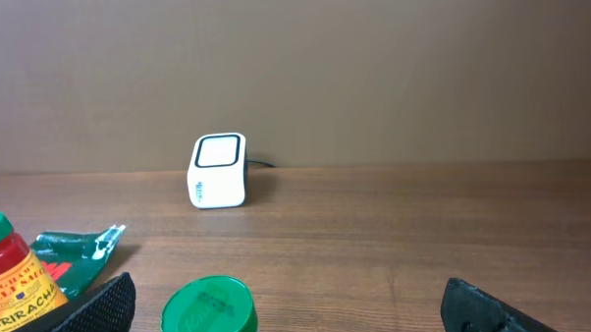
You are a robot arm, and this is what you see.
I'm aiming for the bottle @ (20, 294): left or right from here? Left.
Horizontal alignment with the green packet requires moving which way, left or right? Left.
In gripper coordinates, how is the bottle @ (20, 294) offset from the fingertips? Left: 0.193 metres, down: 0.100 metres, forward: 0.097 metres.
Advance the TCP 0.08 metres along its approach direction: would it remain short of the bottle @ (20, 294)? Yes.
